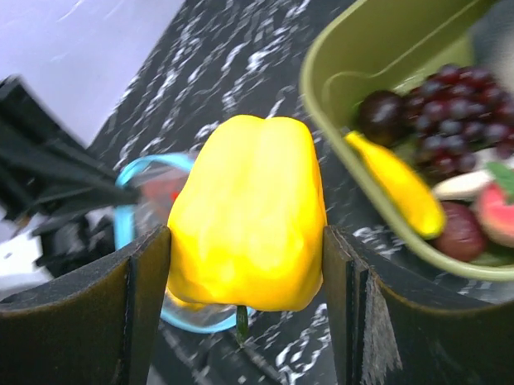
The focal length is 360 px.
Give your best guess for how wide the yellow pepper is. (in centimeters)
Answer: 6.2 cm
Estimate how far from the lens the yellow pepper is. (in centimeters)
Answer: 13.6 cm
